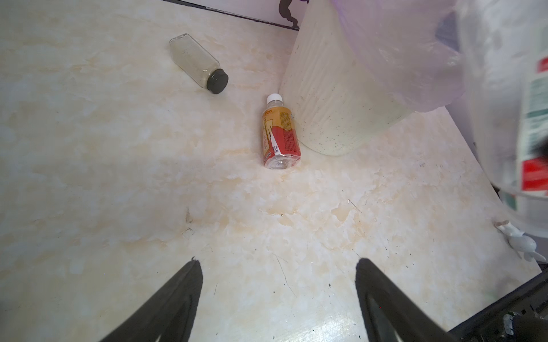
Question: Say how far the tool tip is from the bottle at x=191, y=56.
A) 138 mm
B) 365 mm
C) 85 mm
D) 224 mm
Answer: B

Question: How far ahead, along the approach direction, is the black lid at x=217, y=80 from the gripper fingers?
A) 306 mm
B) 637 mm
C) 147 mm
Answer: A

Question: Align with the black lid at x=217, y=80: left or right?
A) left
B) right
Answer: A

